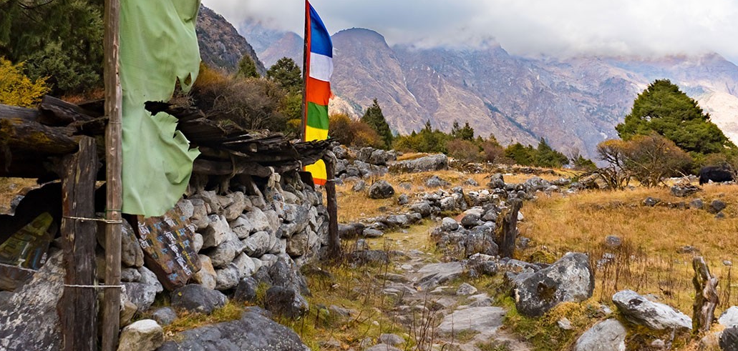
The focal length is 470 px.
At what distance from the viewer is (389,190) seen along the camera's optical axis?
21.4 m

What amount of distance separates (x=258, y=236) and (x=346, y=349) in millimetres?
2981

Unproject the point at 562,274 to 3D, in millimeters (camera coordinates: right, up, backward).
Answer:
(2804, -1443, -6705)

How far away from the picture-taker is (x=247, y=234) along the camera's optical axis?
301 inches

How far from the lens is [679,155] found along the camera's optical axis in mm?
35274

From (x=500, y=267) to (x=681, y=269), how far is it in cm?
421

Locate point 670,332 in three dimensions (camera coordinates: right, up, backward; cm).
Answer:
(323, -168, -493)

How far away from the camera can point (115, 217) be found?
4.07 m

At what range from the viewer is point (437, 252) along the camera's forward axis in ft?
41.9

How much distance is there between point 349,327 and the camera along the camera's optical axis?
6483 millimetres

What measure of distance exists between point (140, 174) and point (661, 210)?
1765cm

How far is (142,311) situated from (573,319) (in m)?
5.12

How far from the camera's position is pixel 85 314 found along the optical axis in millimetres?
4024

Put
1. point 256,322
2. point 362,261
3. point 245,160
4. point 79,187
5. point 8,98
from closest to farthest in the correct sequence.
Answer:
1. point 79,187
2. point 256,322
3. point 245,160
4. point 362,261
5. point 8,98

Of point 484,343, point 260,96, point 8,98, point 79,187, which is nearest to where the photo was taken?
point 79,187

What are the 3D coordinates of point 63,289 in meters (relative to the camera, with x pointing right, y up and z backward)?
(-2.59, -0.97, -4.06)

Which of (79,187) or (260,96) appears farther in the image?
(260,96)

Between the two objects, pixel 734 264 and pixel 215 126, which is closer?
pixel 215 126

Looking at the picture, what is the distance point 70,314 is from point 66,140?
4.75 feet

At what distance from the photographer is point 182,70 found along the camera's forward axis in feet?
15.1

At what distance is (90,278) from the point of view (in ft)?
13.3

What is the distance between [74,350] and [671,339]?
18.7 feet

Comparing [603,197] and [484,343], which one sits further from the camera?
[603,197]
